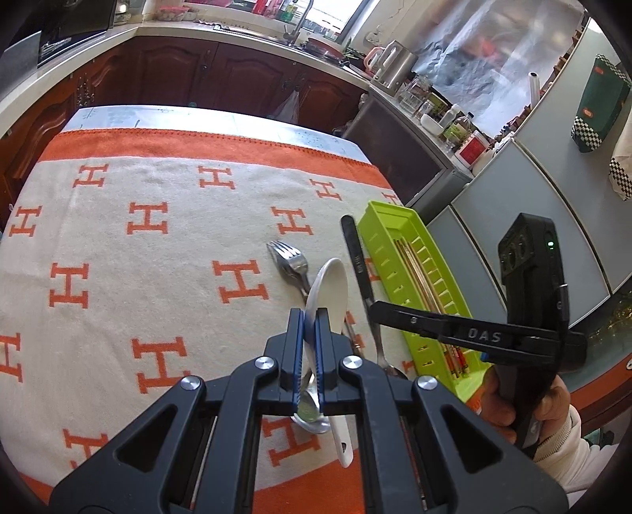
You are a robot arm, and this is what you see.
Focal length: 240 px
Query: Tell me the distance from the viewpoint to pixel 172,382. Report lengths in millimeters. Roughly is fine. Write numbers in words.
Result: One hundred forty-four millimetres.
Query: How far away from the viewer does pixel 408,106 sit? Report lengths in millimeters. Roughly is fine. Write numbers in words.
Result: Nine hundred three millimetres.
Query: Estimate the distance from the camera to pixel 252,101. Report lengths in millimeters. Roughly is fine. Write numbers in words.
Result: Eight hundred ninety-seven millimetres.
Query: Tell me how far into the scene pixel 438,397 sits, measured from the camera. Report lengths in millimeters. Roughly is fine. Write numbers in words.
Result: Fifty-five millimetres.
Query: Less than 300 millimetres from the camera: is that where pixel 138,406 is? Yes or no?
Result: Yes.
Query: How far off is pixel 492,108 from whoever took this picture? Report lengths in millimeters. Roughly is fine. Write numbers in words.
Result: Seven hundred twenty millimetres.
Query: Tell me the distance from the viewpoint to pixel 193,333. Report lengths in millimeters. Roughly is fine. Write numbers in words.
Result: One hundred seventy-six millimetres.
